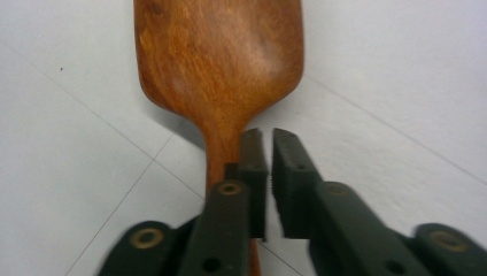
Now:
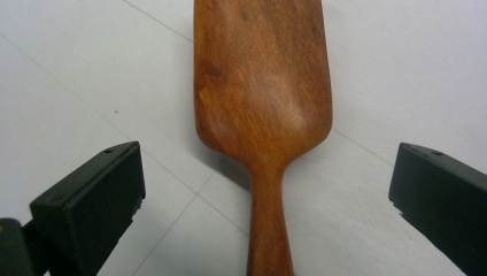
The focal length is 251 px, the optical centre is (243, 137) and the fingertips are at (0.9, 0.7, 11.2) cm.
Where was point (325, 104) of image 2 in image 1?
[294, 43]
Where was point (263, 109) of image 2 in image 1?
[214, 53]
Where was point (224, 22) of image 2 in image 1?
out of view
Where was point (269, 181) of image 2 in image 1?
[224, 141]
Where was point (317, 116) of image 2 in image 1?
[283, 60]
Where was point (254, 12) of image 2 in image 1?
out of view
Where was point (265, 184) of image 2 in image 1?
[219, 145]
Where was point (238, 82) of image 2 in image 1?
[182, 19]
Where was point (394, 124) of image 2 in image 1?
[387, 71]
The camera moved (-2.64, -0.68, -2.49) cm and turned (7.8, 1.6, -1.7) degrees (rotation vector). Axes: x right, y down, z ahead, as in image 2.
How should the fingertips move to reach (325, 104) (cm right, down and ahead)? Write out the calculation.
In image 1: (294, 43)
Lens distortion: small
With the camera's turn undone = (294, 43) rotated by (-7.8, -1.6, 1.7) degrees = (287, 82)
Disparity in x = 287 - 325 = -38 px
Pixels from centre = 287 - 243 = 44 px
Depth = (focal length · move right - pixels from centre · move ahead) / disparity = (251 · (-2.64) - 44 · (-2.49)) / (-38) = (-662.64 - (-109.56)) / (-38) = -553.08 / (-38) = 14.6 cm
Right of the camera = (x - centre x) · depth / focal length = (325 - 243) · 14.6 / 251 = 4.8 cm
Down from the camera = (y - centre y) · depth / focal length = (104 - 137) · 14.6 / 251 = -1.9 cm
From the fingertips = (right, down, depth) - fingertips = (4.8, -1.9, 14.6) - (0.9, 0.7, 11.2) = (3.9, -2.6, 3.4) cm
Between the fingers? no
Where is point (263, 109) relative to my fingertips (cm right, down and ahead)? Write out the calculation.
In image 1: (214, 53)
Lens distortion: small
With the camera's turn undone = (214, 53) rotated by (-7.8, -1.6, 1.7) degrees = (210, 88)
Disparity in x = 210 - 263 = -53 px
Pixels from centre = 210 - 243 = -33 px
Depth = (focal length · move right - pixels from centre · move ahead) / disparity = (251 · (-2.64) - (-33) · (-2.49)) / (-53) = (-662.64 - 82.17) / (-53) = -744.81 / (-53) = 14.1 cm
Right of the camera = (x - centre x) · depth / focal length = (263 - 243) · 14.1 / 251 = 1.1 cm
Down from the camera = (y - centre y) · depth / focal length = (109 - 137) · 14.1 / 251 = -1.6 cm
From the fingertips = (right, down, depth) - fingertips = (1.1, -1.6, 14.1) - (0.9, 0.7, 11.2) = (0.2, -2.3, 2.9) cm
Between the fingers? no
